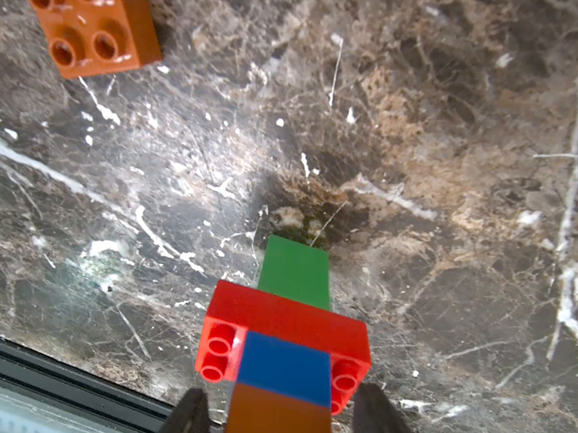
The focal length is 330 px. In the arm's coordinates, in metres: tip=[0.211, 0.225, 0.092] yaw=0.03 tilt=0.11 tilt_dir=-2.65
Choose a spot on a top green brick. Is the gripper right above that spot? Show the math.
Top green brick: pixel (295, 268)
Where the gripper would land: (294, 314)
Offset right in the picture ≈ -0.001 m
Offset up in the picture ≈ -0.003 m
Picture right, in the arm's axes = (cos(yaw), sin(yaw)) = (cos(0.03), sin(0.03)) = (1.000, 0.030)
Picture up, in the arm's axes = (-sin(yaw), cos(yaw)) = (-0.030, 1.000)
Move = offset right × picture right + offset up × picture up = -0.001 × (1.000, 0.030) + (-0.003) × (-0.030, 1.000) = (-0.001, -0.003) m
Goal = tip + move = (0.211, 0.225) + (-0.001, -0.003) = (0.210, 0.222) m
Distance to move = √((-0.001)² + (-0.003)²) = 0.003 m
Lined up (within 0.02 m)? 0.003 < 0.02, so yes
